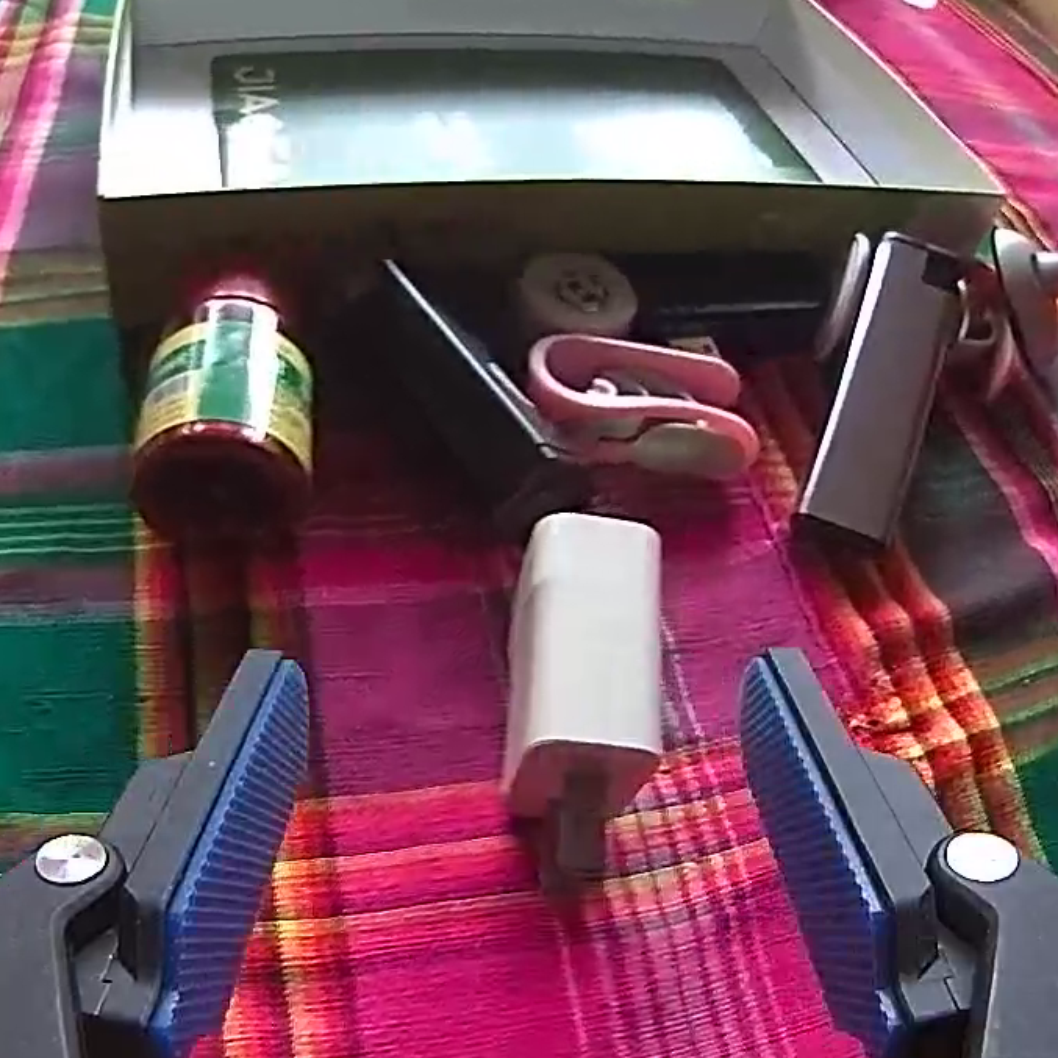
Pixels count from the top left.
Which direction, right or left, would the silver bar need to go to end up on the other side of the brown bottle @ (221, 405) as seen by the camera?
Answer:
left
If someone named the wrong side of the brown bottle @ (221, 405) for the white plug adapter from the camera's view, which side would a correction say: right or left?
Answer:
right
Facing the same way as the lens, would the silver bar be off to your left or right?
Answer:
right
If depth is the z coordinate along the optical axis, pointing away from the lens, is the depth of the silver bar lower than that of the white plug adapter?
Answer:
no
